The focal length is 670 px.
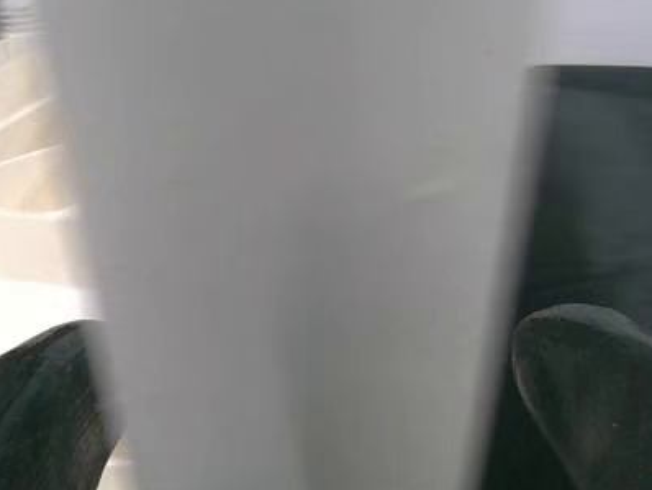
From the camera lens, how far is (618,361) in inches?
3.08

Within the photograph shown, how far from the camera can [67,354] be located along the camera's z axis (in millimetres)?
73

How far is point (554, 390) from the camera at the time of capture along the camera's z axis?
0.089 meters

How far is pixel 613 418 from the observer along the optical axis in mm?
77

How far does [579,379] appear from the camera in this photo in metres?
0.084

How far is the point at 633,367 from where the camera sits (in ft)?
0.249

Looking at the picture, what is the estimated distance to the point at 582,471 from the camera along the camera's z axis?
8.1cm

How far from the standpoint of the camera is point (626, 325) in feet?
0.283
